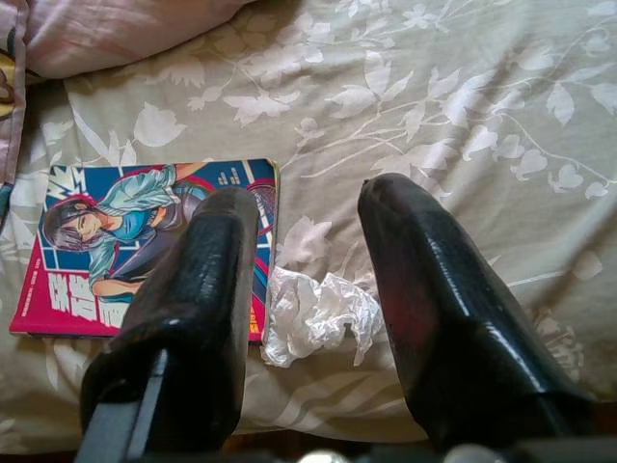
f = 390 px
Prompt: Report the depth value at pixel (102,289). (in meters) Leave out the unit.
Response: 0.318

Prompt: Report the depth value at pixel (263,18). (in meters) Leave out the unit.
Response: 0.412

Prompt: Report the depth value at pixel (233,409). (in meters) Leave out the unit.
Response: 0.077

